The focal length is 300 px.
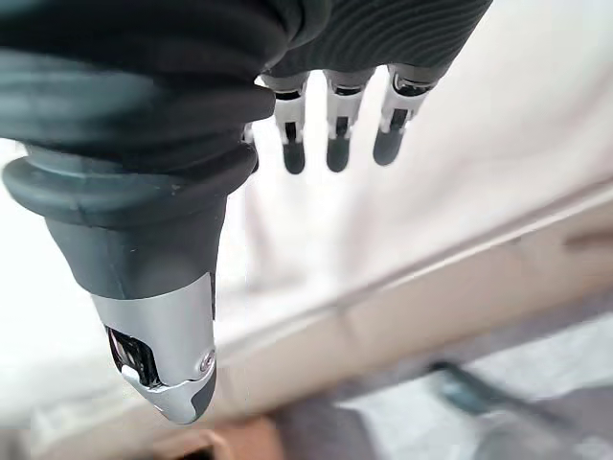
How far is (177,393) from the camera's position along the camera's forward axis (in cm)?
7.6

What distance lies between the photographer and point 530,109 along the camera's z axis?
0.778 ft

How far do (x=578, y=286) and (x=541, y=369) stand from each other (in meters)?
0.235

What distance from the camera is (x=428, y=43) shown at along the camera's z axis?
0.094 m

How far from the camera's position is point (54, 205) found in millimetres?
47

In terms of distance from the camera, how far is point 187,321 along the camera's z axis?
6.9 cm

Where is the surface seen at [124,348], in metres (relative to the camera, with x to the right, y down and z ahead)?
(-0.038, 0.023, 0.068)

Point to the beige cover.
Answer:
(517, 124)

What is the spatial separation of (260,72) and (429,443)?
61.9 cm

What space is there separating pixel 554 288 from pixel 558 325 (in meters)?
0.227

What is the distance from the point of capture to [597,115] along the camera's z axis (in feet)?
0.776

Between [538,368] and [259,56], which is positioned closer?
[259,56]

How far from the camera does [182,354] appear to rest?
7.1 cm

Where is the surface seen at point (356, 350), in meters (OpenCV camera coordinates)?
(0.082, 0.138, 0.393)

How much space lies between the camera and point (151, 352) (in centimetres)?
6.8

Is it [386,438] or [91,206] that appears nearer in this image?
[91,206]

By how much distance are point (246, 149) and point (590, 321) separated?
631 mm

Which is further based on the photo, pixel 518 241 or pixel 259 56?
pixel 518 241
